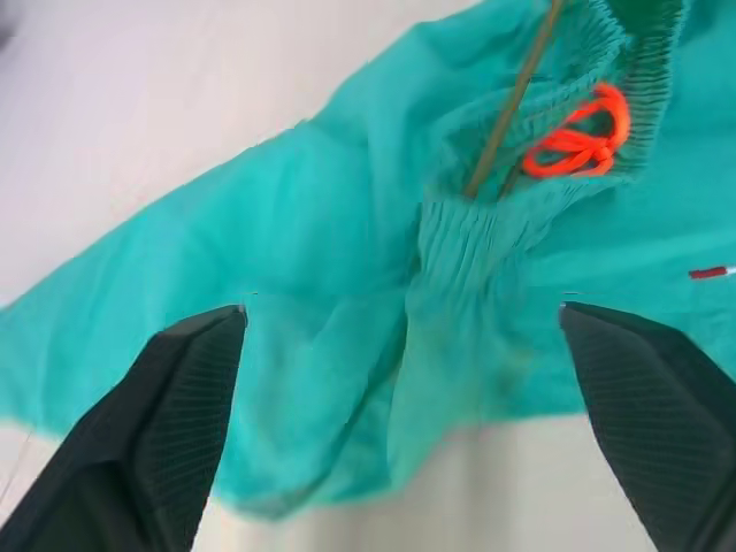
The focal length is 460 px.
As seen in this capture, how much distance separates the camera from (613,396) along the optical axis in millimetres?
83

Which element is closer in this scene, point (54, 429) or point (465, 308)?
point (465, 308)

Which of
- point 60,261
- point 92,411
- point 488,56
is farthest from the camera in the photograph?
point 60,261

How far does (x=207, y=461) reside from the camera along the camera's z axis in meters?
0.080

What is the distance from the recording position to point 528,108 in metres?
0.164

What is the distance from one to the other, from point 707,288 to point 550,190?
0.077m

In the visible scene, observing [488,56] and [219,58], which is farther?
[219,58]

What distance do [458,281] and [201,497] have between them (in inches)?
4.12

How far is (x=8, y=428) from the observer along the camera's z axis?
21.9cm

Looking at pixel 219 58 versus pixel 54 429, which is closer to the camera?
pixel 54 429

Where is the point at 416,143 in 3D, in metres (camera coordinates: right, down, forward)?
(0.020, -0.054, 0.180)

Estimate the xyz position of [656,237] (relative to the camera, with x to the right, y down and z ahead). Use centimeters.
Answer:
(11.1, -1.6, 17.2)

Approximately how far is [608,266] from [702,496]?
12.1cm

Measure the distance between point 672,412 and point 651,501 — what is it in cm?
1.7

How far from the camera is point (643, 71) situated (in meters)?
0.171

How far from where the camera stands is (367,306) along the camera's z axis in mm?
164

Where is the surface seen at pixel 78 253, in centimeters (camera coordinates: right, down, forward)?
(-16.8, -1.4, 26.1)

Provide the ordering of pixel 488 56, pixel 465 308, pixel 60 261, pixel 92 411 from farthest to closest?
pixel 60 261, pixel 488 56, pixel 465 308, pixel 92 411

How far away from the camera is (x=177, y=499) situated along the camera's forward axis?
0.222ft

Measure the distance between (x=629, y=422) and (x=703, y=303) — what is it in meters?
0.119

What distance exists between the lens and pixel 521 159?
17.5 cm

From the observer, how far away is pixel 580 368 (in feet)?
0.315

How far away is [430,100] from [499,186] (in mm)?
46
